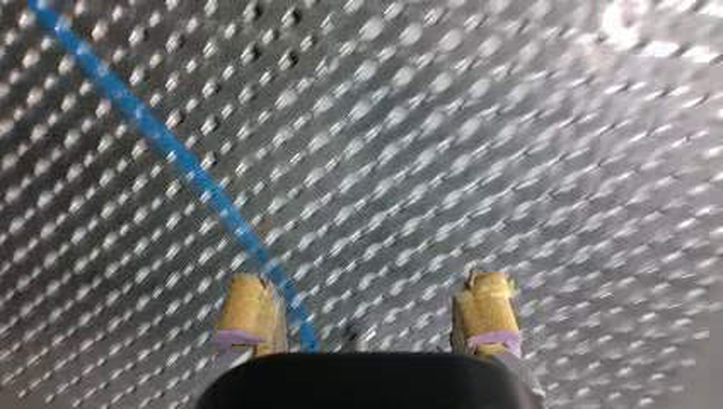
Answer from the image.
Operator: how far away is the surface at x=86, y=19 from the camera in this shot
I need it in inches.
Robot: approximately 10.6 inches
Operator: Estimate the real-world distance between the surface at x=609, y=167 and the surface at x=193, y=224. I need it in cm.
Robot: approximately 23.7 centimeters
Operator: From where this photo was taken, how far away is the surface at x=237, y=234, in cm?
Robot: approximately 30.7 centimeters
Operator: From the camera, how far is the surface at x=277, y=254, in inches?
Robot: approximately 12.2 inches
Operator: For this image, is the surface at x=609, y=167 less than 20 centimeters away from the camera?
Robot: no
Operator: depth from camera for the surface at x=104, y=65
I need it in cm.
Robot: approximately 27.6 centimeters
